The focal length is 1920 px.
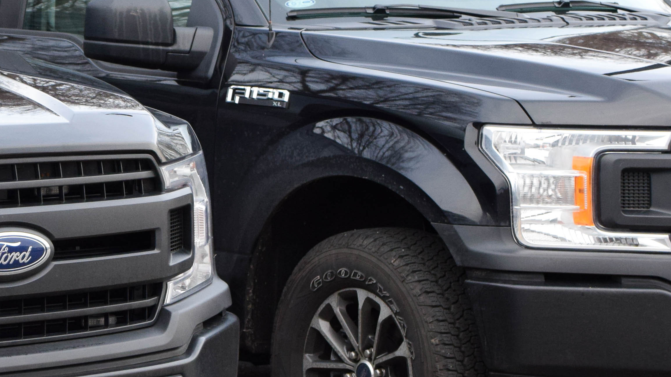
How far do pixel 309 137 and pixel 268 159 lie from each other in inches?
7.6

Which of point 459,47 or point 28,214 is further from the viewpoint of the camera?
point 459,47

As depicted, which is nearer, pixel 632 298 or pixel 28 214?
pixel 28 214

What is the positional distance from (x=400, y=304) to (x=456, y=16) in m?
1.26

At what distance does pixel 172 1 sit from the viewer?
6.50 meters

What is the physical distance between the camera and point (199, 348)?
464 centimetres

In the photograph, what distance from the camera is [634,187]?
5366 mm

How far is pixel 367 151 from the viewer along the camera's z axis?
5.72 metres

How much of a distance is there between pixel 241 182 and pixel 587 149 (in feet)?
4.25

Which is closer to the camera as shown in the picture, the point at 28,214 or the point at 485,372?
the point at 28,214

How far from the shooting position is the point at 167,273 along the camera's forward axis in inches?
181

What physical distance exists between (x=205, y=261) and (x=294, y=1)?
1701mm

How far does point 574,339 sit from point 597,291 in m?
0.15

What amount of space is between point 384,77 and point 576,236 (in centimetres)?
82

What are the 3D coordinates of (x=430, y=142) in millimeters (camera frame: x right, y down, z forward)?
(277, -135, 5599)

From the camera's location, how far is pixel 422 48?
231 inches

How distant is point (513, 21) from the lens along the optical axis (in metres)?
6.46

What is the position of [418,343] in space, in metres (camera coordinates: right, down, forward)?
(0.24, 0.45, 5.56)

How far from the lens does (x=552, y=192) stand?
5.37m

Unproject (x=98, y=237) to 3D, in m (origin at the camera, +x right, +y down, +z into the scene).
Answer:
(-0.55, 0.11, 4.42)

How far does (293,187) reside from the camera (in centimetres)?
596
